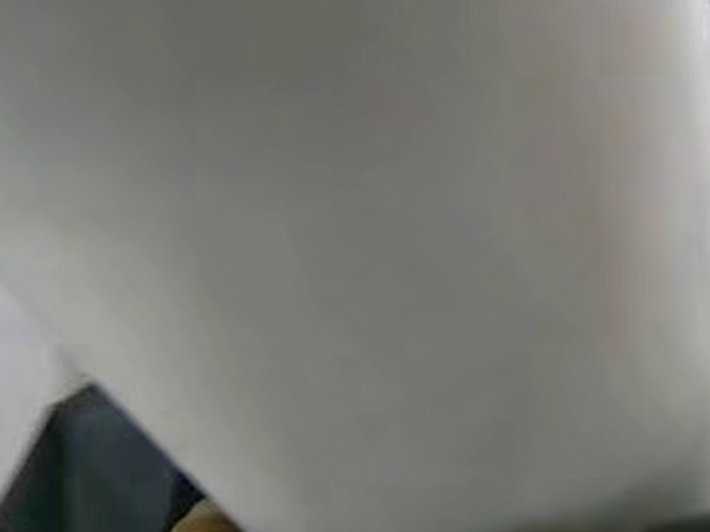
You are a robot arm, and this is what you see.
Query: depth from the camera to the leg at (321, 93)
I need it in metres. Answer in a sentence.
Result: The leg at (321, 93) sits 0.047m from the camera.
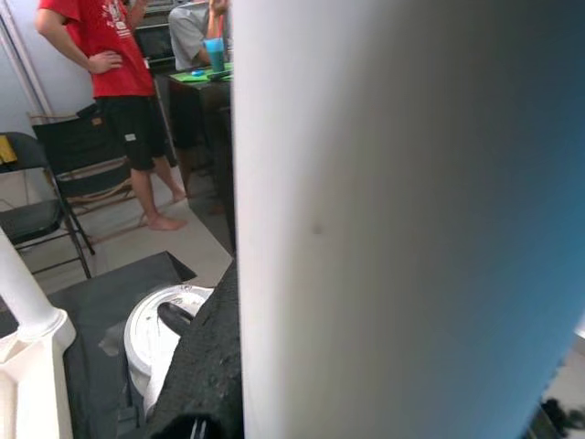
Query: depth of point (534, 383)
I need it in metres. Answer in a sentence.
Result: Point (534, 383) sits 0.063m from the camera.
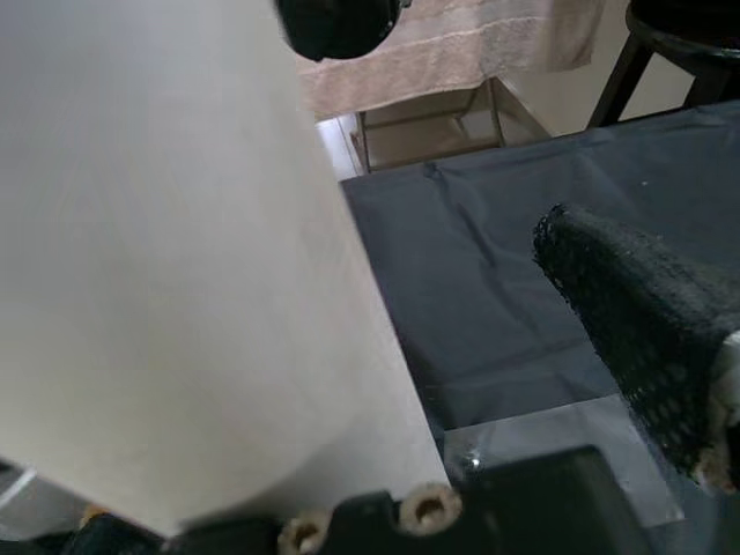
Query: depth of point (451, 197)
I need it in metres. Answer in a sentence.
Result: Point (451, 197) sits 0.340m from the camera.
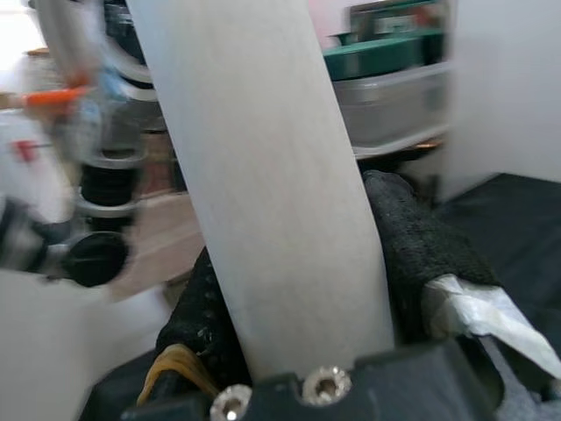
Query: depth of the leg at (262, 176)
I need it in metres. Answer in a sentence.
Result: The leg at (262, 176) sits 0.058m from the camera.
